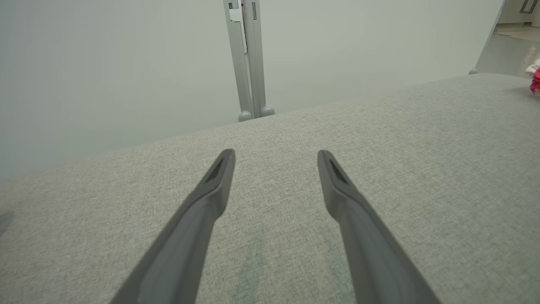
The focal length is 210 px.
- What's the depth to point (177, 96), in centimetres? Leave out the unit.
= 50.7
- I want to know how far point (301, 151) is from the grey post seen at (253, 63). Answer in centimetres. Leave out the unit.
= 39.3
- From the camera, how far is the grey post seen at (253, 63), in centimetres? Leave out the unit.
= 53.0
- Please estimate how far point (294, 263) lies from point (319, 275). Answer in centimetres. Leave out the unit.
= 1.6
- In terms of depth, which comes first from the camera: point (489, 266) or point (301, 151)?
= point (489, 266)
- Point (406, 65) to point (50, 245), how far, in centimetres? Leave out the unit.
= 91.1
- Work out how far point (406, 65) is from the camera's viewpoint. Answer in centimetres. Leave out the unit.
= 69.7
